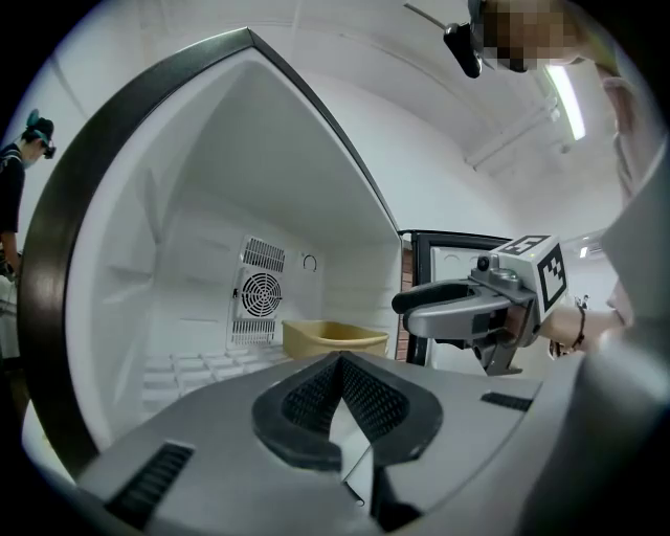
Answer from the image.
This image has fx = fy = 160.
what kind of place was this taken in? it's an indoor room with white walls and a bright ceiling light.
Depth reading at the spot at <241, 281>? 24.5 cm
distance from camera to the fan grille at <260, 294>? 26.7 cm
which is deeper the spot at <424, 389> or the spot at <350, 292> the spot at <350, 292>
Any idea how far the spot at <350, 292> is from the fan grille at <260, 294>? 20.3 cm
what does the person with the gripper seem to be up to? using handheld grippers at an open fridge
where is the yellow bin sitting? inside the white fridge-like compartment
